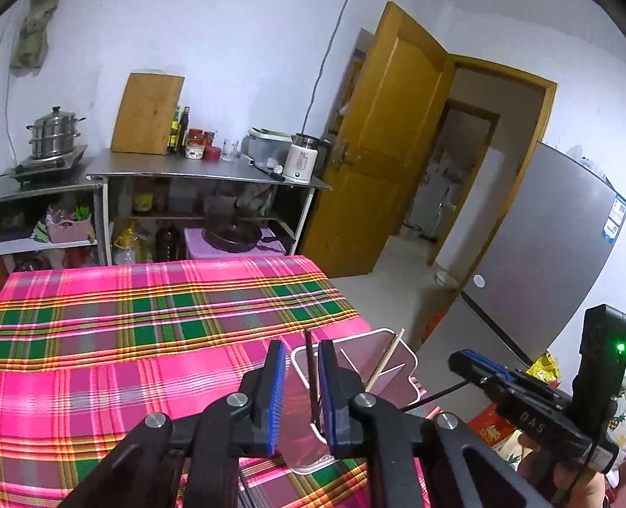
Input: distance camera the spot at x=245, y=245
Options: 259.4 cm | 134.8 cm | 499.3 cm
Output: 134.8 cm
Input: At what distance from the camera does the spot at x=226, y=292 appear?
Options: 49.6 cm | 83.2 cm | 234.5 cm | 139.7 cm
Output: 49.6 cm
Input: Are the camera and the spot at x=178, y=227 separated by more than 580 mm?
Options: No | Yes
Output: Yes
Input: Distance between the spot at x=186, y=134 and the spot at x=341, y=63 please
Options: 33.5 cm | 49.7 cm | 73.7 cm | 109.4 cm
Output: 109.4 cm
